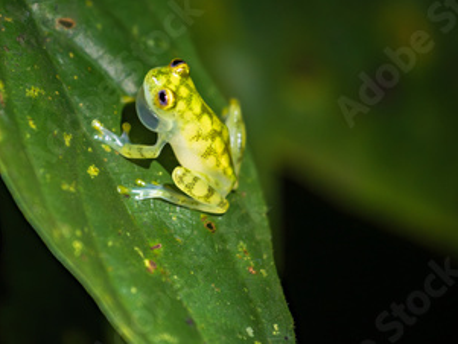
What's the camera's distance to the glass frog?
Approximately 16.3 cm
